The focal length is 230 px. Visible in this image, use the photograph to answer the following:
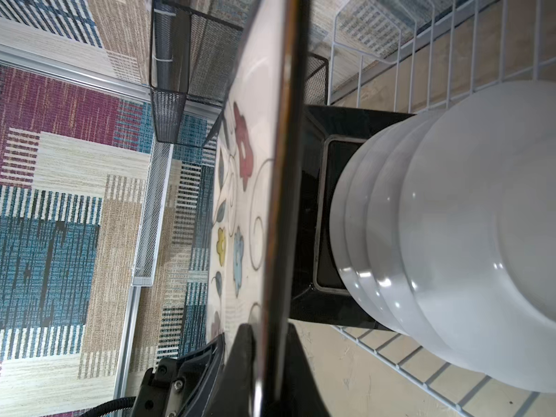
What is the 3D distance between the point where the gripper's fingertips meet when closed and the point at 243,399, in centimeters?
3.4

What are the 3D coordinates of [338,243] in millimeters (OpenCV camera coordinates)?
(54, 30, 220)

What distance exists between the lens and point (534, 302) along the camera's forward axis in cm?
14.4

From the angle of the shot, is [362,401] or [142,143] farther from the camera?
[142,143]

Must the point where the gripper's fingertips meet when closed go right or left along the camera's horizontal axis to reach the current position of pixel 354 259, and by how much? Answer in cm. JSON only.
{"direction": "right", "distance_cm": 7.2}

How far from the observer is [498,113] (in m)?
0.16

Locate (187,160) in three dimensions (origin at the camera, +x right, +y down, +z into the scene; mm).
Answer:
(-291, -145, 732)

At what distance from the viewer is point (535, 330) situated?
5.81 inches

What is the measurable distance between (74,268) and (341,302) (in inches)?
28.01

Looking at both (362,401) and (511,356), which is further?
(362,401)

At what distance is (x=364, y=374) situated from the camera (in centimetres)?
40.1

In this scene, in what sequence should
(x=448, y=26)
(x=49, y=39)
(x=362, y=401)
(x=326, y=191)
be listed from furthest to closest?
(x=49, y=39) > (x=362, y=401) > (x=448, y=26) > (x=326, y=191)

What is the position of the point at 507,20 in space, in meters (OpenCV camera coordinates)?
(0.260, -0.201, 0.281)

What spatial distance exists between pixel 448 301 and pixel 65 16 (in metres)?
0.69

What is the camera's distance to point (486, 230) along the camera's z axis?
14.8 centimetres

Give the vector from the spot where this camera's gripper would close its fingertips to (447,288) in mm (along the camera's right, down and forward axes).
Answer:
(112, -2, 59)

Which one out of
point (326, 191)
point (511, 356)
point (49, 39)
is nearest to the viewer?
point (511, 356)

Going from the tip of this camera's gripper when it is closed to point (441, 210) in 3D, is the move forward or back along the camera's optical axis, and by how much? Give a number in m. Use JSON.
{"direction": "forward", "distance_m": 0.061}

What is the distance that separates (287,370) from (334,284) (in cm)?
17.0

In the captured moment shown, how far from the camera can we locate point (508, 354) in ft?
0.50

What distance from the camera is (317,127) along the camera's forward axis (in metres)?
0.24

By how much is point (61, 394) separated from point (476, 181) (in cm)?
94.2

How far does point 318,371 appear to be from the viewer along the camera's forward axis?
501 mm

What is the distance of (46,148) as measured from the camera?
572 mm

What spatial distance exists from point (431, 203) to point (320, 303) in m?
0.13

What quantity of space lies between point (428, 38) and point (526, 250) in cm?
35.1

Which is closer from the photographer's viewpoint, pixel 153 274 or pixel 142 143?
pixel 153 274
